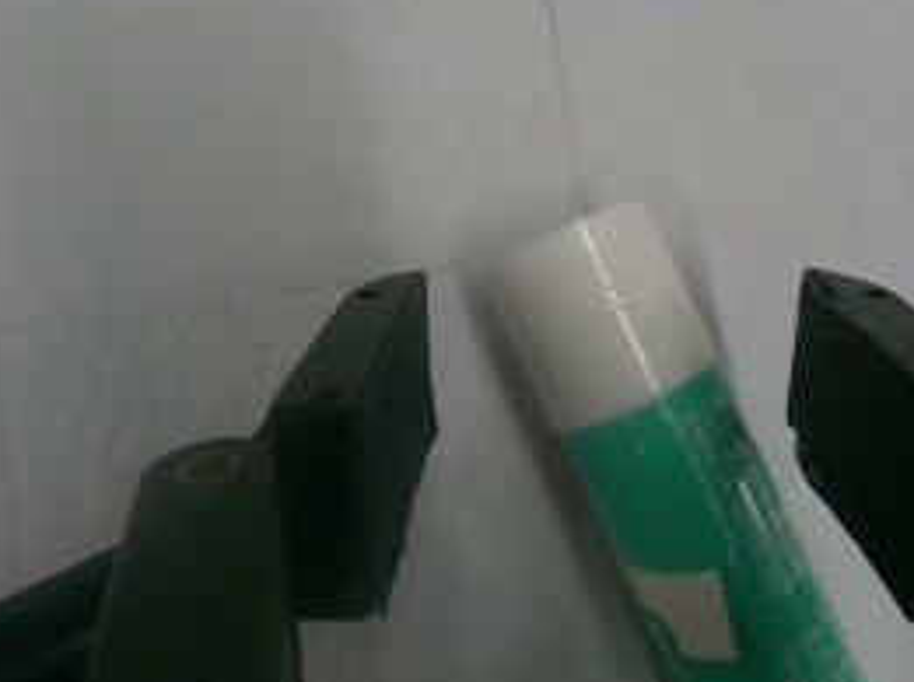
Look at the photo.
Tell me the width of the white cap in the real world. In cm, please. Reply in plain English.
About 2.5 centimeters.
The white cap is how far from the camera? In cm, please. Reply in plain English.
It's about 10.3 centimeters away.
